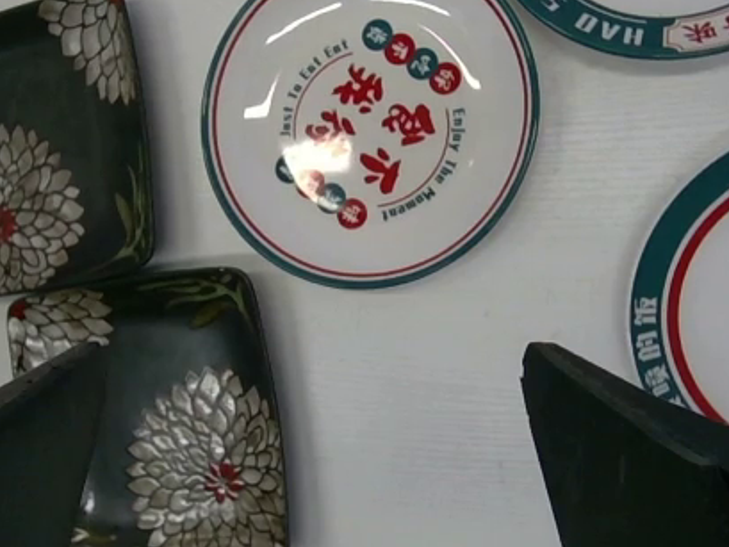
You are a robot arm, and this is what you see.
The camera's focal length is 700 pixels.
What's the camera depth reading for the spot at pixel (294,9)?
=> 42 cm
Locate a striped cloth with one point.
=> no striped cloth in view
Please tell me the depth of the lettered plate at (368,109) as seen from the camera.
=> 41 cm
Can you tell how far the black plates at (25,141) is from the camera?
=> 47 cm
